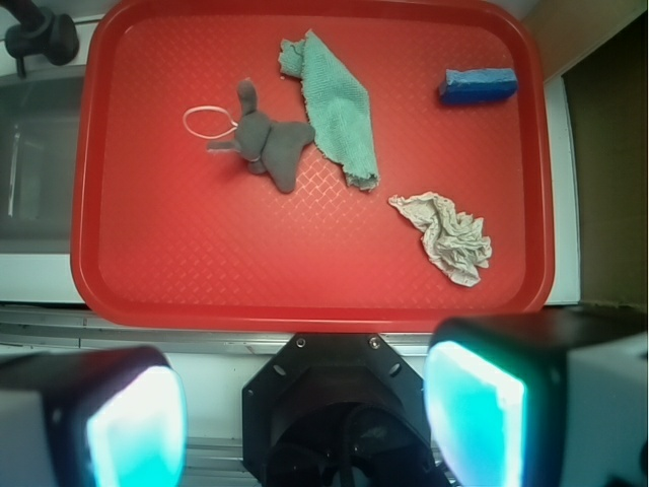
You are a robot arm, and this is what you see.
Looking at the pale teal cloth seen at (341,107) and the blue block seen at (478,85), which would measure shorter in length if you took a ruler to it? blue block
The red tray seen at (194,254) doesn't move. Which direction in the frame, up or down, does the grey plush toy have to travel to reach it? down
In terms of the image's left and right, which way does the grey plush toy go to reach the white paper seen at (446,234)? right
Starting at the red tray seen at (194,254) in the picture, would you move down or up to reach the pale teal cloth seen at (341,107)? up
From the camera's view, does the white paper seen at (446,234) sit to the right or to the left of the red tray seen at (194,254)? right
